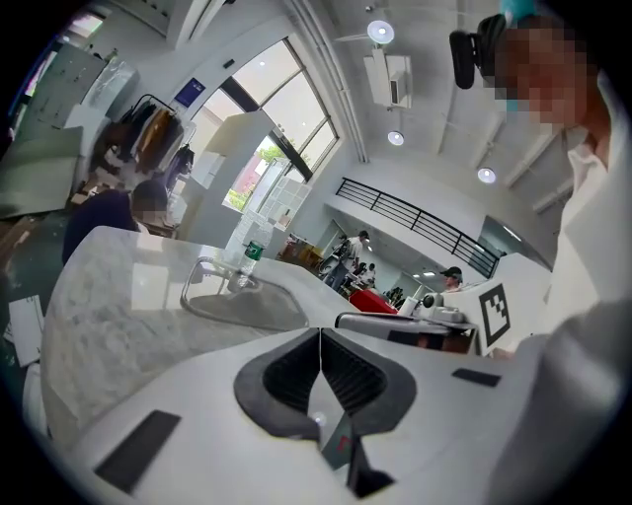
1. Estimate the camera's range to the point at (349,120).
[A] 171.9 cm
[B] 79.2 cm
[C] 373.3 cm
[C] 373.3 cm
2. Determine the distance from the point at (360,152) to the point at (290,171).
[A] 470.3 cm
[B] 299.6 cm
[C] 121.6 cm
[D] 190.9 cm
[B] 299.6 cm
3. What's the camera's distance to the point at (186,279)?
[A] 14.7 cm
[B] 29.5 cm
[B] 29.5 cm
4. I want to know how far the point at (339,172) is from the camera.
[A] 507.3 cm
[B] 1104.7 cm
[A] 507.3 cm
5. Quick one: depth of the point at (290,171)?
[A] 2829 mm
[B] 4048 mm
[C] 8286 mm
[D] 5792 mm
[B] 4048 mm
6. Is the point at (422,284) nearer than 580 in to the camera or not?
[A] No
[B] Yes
[B] Yes
